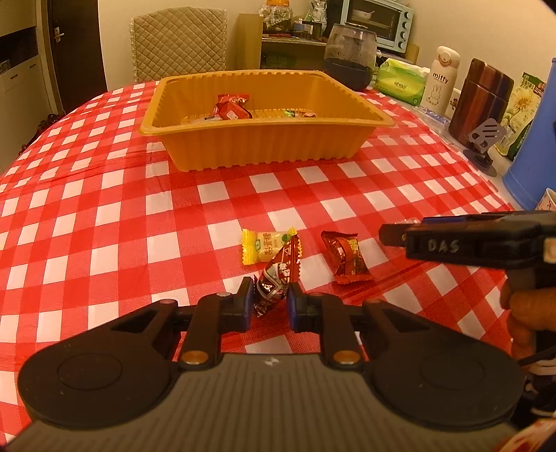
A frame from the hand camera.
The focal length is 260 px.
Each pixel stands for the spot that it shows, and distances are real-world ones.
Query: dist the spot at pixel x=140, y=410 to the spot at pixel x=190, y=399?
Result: 0.5 inches.
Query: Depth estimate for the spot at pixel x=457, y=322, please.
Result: 6.4 inches.
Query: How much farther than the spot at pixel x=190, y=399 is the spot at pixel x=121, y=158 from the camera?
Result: 9.2 inches.
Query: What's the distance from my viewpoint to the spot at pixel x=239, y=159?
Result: 10.7 inches.
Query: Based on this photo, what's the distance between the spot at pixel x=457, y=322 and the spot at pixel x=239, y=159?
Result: 10.5 inches.
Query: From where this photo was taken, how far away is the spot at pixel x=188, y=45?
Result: 35.7 inches.
